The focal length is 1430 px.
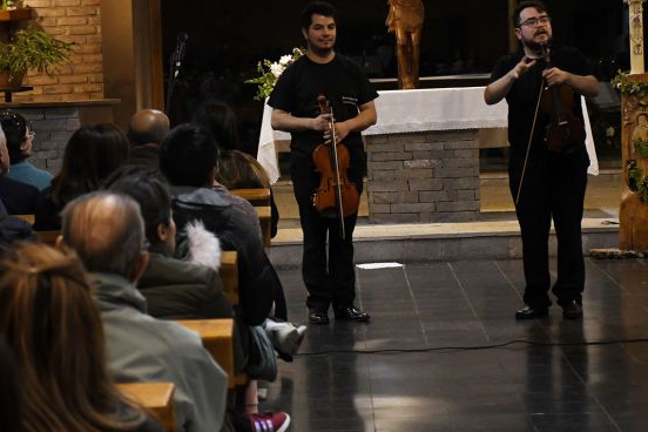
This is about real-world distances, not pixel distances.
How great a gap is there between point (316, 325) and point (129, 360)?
4.54 m

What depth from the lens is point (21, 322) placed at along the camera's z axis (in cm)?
215

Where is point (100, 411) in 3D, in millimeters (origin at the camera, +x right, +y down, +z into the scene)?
(-351, 307, 2246)

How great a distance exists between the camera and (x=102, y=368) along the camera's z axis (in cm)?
222

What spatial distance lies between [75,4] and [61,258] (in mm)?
10861

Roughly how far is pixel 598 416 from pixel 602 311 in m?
2.12

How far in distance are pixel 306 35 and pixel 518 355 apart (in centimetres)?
192

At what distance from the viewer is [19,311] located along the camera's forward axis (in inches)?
84.9

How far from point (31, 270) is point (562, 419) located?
3576mm

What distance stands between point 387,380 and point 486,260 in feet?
11.4

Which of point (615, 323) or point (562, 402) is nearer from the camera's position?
point (562, 402)

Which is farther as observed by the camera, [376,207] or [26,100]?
[26,100]

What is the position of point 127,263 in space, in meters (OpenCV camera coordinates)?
(-0.40, 0.10, 2.88)

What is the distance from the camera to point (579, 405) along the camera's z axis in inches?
221

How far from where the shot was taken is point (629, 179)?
9152mm

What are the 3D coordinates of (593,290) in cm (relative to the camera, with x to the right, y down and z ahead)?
(152, 42, 813)

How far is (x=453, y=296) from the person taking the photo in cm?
816

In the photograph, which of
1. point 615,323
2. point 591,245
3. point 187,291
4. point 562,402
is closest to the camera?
point 187,291

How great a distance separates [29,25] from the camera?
41.8 ft

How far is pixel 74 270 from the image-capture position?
2214 mm

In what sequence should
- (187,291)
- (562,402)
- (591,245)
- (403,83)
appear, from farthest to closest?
(403,83) > (591,245) > (562,402) > (187,291)

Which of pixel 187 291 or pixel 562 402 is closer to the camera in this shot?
pixel 187 291

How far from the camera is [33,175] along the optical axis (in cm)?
630
